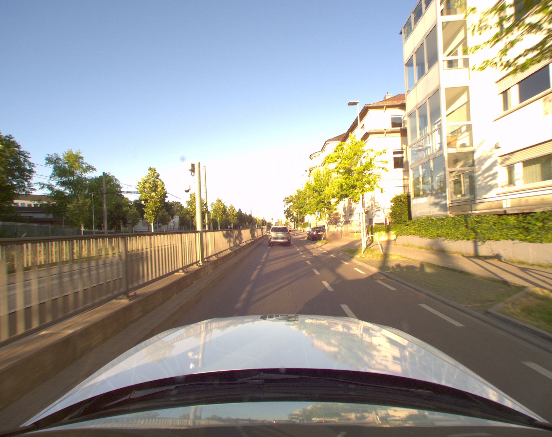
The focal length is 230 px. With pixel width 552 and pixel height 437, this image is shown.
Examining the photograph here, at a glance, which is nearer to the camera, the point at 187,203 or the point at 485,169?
the point at 485,169

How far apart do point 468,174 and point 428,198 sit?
6.25ft

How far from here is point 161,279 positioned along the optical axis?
4.87 meters

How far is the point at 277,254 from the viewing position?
12693 millimetres

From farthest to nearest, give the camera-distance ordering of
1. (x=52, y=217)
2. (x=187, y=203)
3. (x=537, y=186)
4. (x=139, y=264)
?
(x=52, y=217), (x=187, y=203), (x=537, y=186), (x=139, y=264)

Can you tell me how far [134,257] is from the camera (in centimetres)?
386

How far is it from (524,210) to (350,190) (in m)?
6.30

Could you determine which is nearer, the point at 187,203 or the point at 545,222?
the point at 545,222

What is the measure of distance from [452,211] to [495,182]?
1863mm

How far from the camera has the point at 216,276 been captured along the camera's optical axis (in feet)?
21.5

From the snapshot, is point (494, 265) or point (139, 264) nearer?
point (139, 264)

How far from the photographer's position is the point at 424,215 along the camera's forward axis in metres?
12.5

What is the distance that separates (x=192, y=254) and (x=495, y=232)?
9655 millimetres

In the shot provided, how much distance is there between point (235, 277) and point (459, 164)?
12204 millimetres

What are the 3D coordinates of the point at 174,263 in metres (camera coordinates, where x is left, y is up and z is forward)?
(2.31, -1.02, 5.30)

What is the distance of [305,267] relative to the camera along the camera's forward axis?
8686 mm

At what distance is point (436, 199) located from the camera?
1152 cm

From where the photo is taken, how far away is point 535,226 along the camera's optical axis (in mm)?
6775

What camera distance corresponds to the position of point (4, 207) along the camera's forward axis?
1552 inches

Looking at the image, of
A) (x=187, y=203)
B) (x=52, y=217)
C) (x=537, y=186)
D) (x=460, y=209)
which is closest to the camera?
(x=537, y=186)

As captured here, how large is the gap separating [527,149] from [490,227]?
3.32 m

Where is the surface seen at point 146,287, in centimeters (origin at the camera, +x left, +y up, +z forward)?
(235, -123, 420)

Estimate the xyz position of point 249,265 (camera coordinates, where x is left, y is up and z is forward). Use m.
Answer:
(1.05, -1.85, 9.18)
